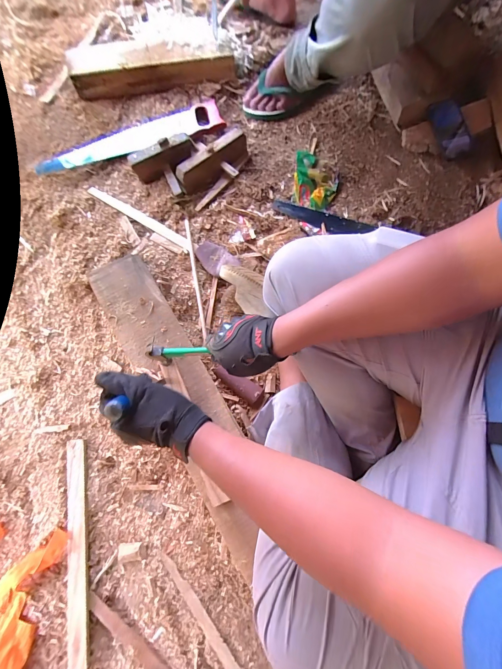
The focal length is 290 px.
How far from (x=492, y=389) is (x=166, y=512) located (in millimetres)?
601

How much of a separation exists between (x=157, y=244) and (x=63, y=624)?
78.0cm

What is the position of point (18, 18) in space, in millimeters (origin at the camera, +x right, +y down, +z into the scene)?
(-667, -904, 822)

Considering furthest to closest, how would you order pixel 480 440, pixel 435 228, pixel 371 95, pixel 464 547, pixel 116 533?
1. pixel 371 95
2. pixel 435 228
3. pixel 116 533
4. pixel 480 440
5. pixel 464 547

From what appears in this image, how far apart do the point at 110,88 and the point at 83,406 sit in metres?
0.813

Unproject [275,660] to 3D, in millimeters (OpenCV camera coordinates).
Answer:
(31, 407, 359)

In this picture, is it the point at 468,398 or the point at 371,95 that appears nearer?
the point at 468,398

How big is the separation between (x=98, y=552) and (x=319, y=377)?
1.839 feet

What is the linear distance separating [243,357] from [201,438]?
0.401 feet

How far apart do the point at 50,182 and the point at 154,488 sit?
0.758 metres

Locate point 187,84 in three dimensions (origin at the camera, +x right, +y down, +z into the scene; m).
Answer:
(-0.173, -0.677, 0.776)

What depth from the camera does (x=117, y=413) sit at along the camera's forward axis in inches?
13.18

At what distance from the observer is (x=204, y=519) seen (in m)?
0.583

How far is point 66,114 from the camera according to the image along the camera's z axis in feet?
2.429

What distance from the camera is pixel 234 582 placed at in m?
0.560

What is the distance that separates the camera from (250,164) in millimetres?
725

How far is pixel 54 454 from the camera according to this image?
604 mm

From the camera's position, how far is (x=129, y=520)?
1.928 ft

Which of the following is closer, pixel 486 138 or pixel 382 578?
pixel 382 578

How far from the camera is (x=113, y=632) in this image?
0.541 m

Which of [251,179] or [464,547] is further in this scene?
[251,179]

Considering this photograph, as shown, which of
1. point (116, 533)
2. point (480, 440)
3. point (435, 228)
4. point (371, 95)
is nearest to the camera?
point (480, 440)

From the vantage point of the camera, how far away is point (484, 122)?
0.699m
